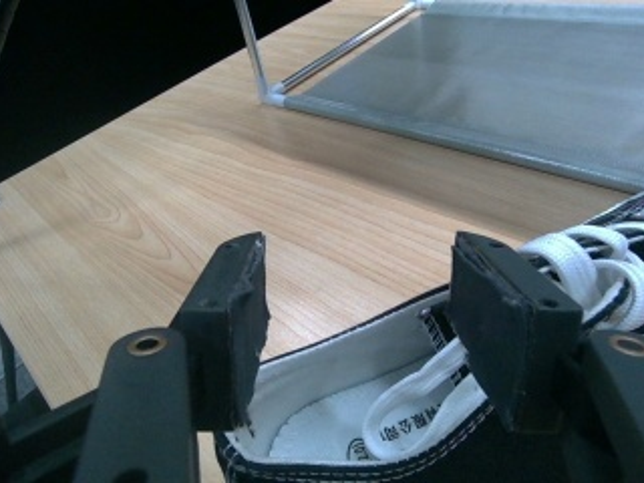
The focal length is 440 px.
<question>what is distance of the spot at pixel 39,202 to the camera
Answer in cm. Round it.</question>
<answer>Around 38cm.</answer>
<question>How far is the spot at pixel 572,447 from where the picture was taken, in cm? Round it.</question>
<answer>It's about 7cm away.</answer>
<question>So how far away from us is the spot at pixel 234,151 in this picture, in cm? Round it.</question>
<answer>About 37cm from the camera.</answer>
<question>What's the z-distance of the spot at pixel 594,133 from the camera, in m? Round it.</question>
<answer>Approximately 0.29m.</answer>
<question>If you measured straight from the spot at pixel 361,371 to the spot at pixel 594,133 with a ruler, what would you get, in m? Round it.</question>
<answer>It comes to 0.24m.</answer>
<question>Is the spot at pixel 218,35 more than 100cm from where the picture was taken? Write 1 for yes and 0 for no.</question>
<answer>0</answer>
